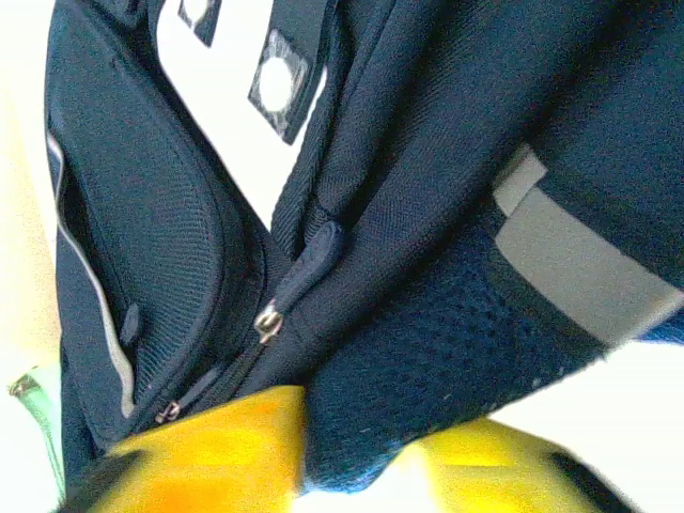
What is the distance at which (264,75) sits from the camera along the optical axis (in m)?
0.137

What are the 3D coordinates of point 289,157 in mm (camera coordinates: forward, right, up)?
(132, -16, 31)

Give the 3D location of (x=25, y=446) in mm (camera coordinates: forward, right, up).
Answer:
(409, -310, -187)

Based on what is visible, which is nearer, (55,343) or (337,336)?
(337,336)

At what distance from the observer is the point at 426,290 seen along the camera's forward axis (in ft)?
0.294

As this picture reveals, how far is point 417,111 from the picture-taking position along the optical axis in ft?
0.332

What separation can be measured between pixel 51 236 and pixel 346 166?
0.570 metres

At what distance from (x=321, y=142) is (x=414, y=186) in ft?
0.116

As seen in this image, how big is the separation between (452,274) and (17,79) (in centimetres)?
61.0

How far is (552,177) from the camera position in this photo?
76mm

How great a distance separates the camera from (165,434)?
7.0cm

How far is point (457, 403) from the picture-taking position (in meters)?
0.077

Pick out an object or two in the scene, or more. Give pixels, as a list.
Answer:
- bag (428,128)

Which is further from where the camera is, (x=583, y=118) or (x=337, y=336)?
(x=337, y=336)

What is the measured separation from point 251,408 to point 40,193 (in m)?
0.591

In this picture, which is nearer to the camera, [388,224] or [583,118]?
[583,118]

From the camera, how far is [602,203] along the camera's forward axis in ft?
0.230

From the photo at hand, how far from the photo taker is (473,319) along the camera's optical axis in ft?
0.261
